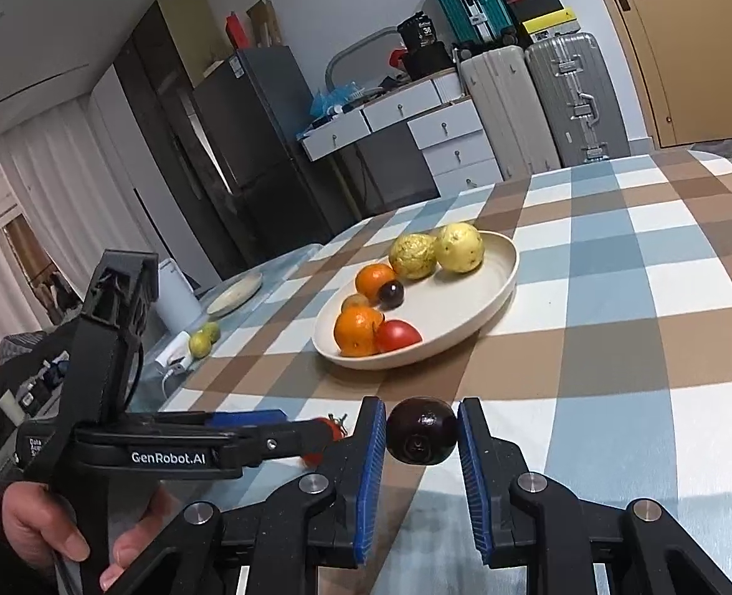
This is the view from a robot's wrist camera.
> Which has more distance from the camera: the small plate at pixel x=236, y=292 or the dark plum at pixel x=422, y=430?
small plate
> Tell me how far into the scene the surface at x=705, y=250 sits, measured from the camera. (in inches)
8.4
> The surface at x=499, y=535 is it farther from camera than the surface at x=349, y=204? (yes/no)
No.
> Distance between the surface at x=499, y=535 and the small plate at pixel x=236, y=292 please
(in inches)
44.0
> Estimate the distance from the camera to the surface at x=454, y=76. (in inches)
63.1
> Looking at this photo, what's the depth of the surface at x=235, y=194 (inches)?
100.5
